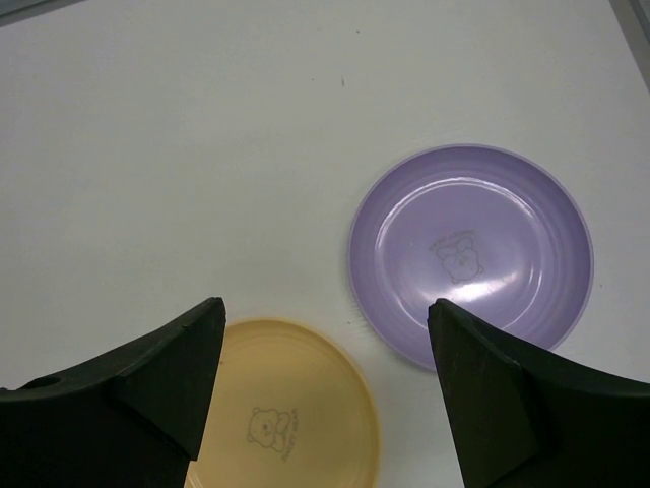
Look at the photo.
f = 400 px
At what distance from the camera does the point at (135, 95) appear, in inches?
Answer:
About 17.9 in.
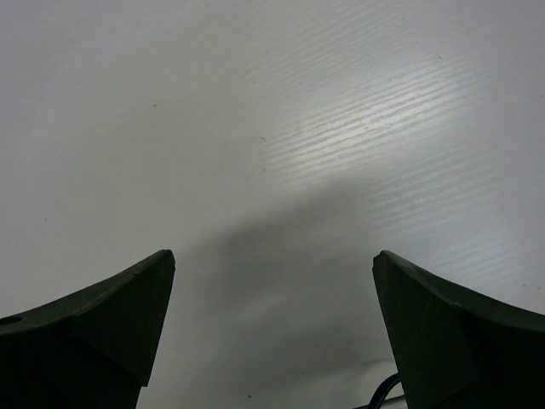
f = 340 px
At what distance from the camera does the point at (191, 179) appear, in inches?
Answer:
About 8.6 in.
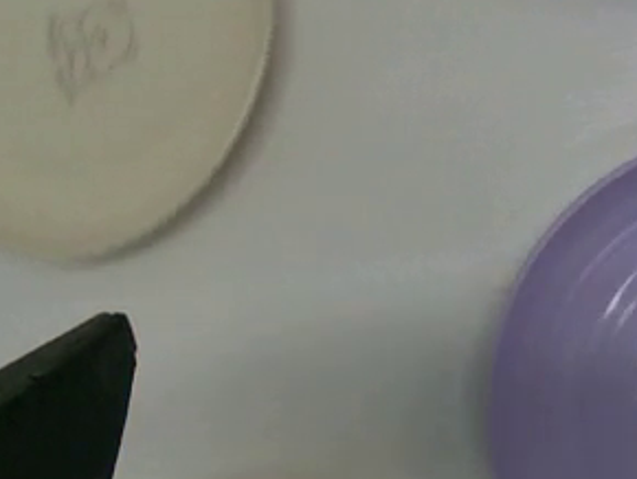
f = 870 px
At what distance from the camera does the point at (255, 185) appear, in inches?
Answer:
About 14.4 in.
